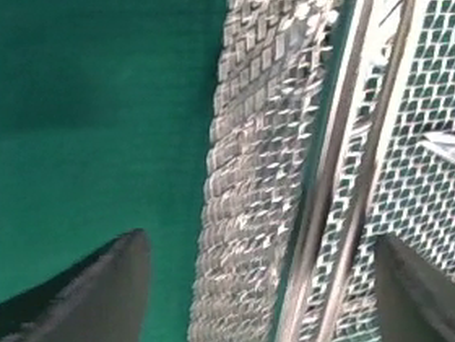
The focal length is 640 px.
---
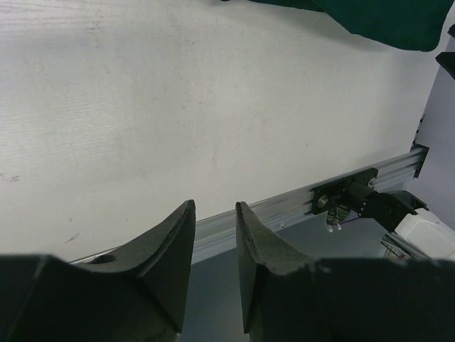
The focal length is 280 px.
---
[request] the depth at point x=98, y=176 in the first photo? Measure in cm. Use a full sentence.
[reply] The z-distance from the camera to point x=98, y=176 in the first photo is 18.6 centimetres.
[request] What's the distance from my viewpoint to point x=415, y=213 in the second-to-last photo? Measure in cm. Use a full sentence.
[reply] Point x=415, y=213 in the second-to-last photo has a depth from the camera of 25.5 centimetres.
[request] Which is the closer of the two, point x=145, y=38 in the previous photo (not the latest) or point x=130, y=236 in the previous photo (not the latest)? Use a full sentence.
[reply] Between point x=145, y=38 in the previous photo (not the latest) and point x=130, y=236 in the previous photo (not the latest), the one more in the foreground is point x=130, y=236 in the previous photo (not the latest).
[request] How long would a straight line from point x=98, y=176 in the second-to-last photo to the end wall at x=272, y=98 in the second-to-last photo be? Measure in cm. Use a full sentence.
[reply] Going straight from point x=98, y=176 in the second-to-last photo to the end wall at x=272, y=98 in the second-to-last photo covers 5.4 centimetres.
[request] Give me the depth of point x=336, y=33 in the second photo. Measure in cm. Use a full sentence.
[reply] In camera coordinates, point x=336, y=33 in the second photo has a depth of 43.5 centimetres.
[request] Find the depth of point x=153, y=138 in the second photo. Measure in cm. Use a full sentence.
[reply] The depth at point x=153, y=138 in the second photo is 36.3 centimetres.
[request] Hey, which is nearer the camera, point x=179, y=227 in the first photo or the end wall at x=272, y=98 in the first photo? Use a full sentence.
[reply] Comparing how far point x=179, y=227 in the first photo and the end wall at x=272, y=98 in the first photo are from the camera, the nearer is the end wall at x=272, y=98 in the first photo.
